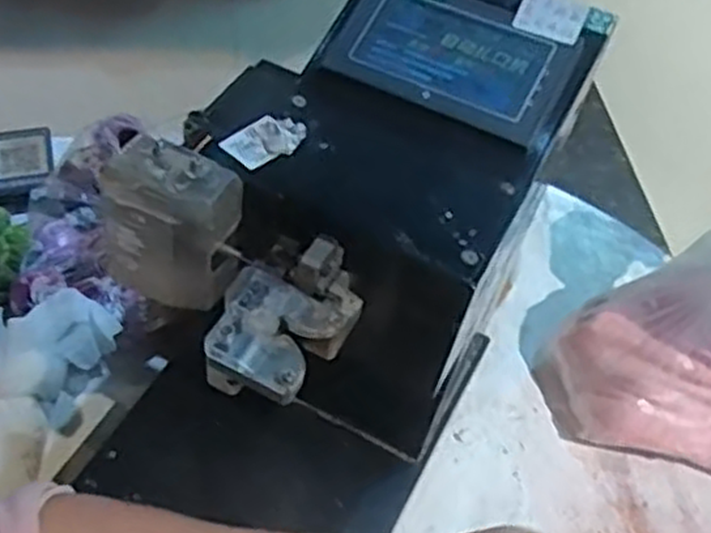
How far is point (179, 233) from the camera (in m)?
0.463
